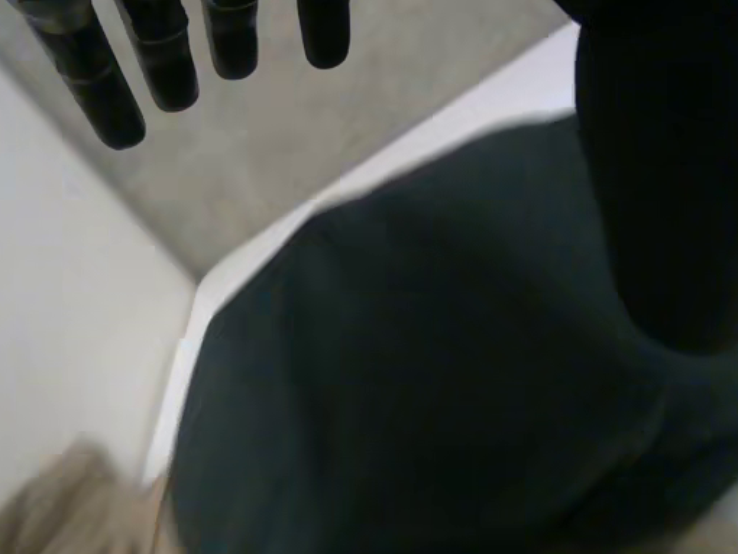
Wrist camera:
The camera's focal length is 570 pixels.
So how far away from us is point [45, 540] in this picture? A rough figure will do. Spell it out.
thirty-one centimetres
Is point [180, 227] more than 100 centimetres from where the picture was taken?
nope
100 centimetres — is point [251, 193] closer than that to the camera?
yep
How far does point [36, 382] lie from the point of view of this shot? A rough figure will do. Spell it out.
thirty-nine centimetres
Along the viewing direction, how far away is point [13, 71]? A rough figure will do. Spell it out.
sixty-two centimetres
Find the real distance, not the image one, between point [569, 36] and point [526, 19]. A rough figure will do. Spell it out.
six centimetres
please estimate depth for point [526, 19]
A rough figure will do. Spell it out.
seventy centimetres
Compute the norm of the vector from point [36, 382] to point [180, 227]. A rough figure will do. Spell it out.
thirty-seven centimetres
